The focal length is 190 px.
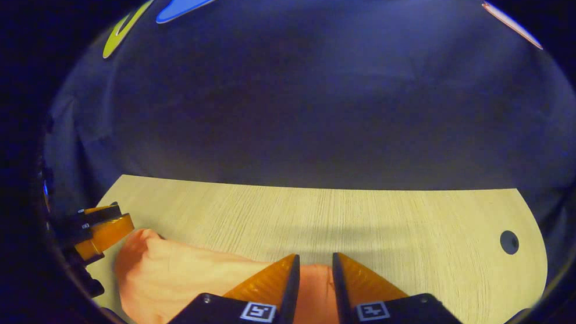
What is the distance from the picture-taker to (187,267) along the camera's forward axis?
0.183 meters

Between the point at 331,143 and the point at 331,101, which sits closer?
the point at 331,101

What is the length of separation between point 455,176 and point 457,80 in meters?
0.177

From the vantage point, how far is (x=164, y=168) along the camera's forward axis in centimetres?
36.9

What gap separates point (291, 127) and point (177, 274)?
0.272m

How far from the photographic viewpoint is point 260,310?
61mm

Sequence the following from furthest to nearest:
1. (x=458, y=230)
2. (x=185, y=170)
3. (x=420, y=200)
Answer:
(x=185, y=170) > (x=420, y=200) > (x=458, y=230)

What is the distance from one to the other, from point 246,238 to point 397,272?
0.639 feet

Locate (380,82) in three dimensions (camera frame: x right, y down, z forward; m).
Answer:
(0.098, -0.104, 0.174)

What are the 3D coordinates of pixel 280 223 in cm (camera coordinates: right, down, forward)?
(-1.2, 9.5, 24.2)

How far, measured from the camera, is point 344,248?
192 millimetres

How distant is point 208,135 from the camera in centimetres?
28.1

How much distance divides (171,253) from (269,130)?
0.248 m

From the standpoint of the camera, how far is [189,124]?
27.4cm

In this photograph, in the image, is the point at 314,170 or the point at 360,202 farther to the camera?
the point at 314,170

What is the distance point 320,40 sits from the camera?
0.530ft

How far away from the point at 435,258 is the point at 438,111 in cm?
20.8

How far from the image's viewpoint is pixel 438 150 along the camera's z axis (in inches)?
7.75

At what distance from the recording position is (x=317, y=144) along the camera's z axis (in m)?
0.248

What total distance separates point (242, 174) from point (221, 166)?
4.2 centimetres

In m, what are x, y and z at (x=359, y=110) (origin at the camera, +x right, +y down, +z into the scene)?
(0.082, -0.071, 0.203)

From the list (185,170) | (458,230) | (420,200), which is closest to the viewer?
(458,230)

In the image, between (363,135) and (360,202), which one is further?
(360,202)
